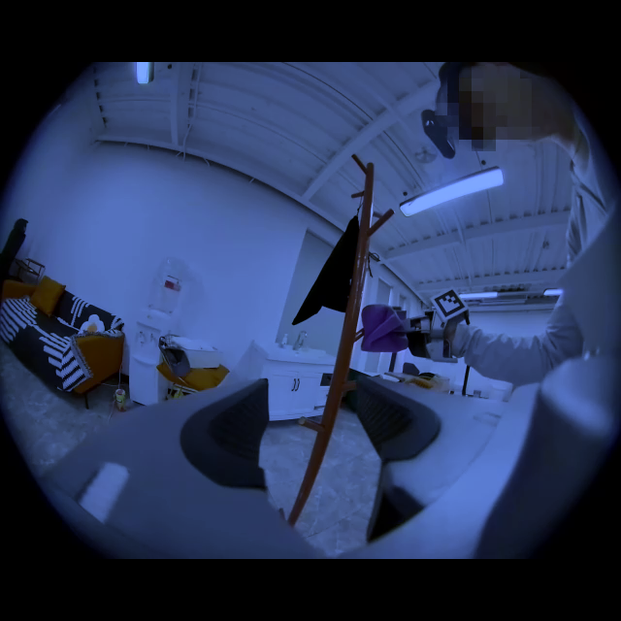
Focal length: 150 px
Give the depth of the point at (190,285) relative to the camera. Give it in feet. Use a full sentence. From the look of it, the point at (190,285) is 3.8 feet from the camera.
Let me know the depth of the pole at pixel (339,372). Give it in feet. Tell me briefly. The depth of the pole at pixel (339,372) is 1.0 feet.
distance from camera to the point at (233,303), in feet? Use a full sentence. The point at (233,303) lies at roughly 4.6 feet from the camera.
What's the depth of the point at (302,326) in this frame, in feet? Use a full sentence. The estimated depth of the point at (302,326) from the camera is 6.1 feet.
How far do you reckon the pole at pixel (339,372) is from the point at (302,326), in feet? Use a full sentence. Measured in 3D, the distance from the pole at pixel (339,372) to the point at (302,326) is 5.2 feet.
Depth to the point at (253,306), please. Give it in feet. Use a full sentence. The point at (253,306) lies at roughly 5.0 feet from the camera.
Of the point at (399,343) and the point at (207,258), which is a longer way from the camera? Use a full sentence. Measured from the camera, the farther of the point at (399,343) and the point at (207,258) is the point at (207,258).
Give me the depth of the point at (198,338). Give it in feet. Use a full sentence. The image puts the point at (198,338) at a depth of 3.9 feet.
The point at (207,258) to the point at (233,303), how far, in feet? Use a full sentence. As the crow flies, the point at (207,258) to the point at (233,303) is 1.8 feet.
